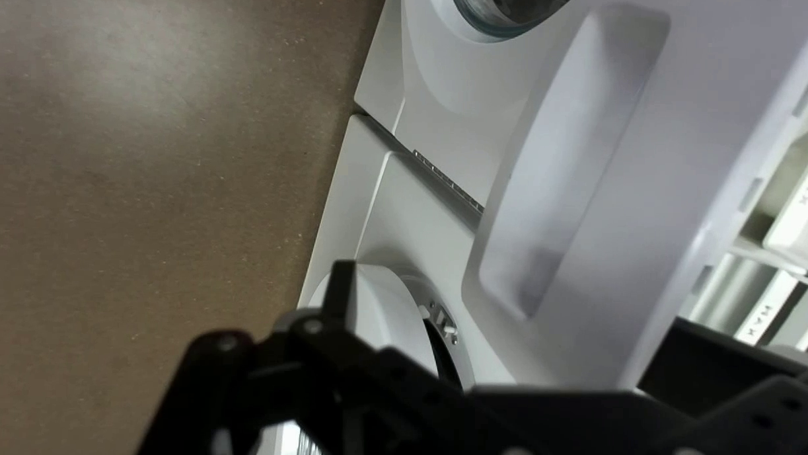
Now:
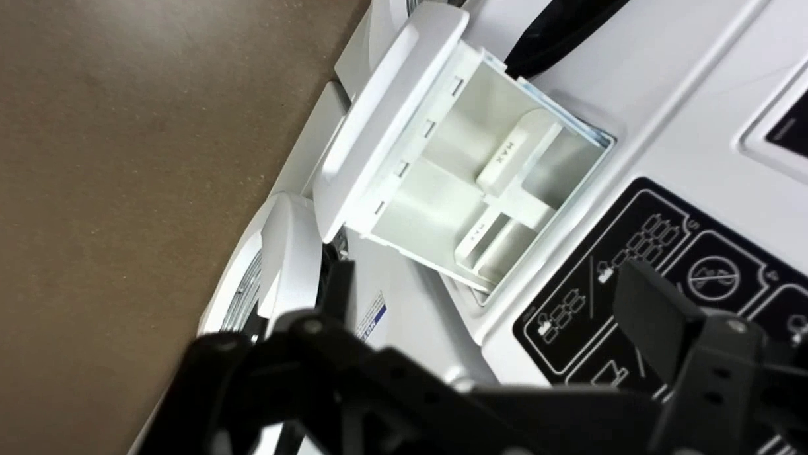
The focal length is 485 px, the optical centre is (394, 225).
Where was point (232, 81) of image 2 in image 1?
[246, 140]
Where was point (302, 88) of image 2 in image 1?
[323, 130]
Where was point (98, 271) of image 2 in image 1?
[147, 377]
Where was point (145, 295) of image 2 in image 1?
hidden
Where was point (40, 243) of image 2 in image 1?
[80, 363]
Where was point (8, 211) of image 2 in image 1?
[39, 338]
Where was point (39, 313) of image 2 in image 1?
[95, 436]
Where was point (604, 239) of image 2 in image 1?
out of view
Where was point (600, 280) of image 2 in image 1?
out of view
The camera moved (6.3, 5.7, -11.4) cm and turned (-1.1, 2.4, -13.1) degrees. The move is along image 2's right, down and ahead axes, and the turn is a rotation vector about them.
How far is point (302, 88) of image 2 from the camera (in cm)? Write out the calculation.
Match in image 1: (323, 130)
Lens distortion: small
Corrected for the turn = (323, 130) rotated by (1.1, -2.4, 13.1) degrees = (327, 104)
Shift in x = 327 - 302 = 25 px
Pixels from centre = 327 - 394 = -67 px
Depth = (focal length * move right - pixels from centre * move ahead) / shift = (485 * 6.3 - (-67) * (-11.4)) / 25 = (3055.5 - 763.8) / 25 = 2291.7 / 25 = 91.7 cm
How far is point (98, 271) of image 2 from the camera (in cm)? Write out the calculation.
Match in image 1: (147, 377)
Lens distortion: small
Corrected for the turn = (147, 377) rotated by (1.1, -2.4, 13.1) degrees = (94, 307)
Shift in y = 307 - 271 = 36 px
Pixels from centre = 307 - 225 = 82 px
Depth = (focal length * move down - pixels from centre * move ahead) / shift = (485 * 5.7 - 82 * (-11.4)) / 36 = (2764.5 - (-934.8)) / 36 = 3699.3 / 36 = 102.8 cm
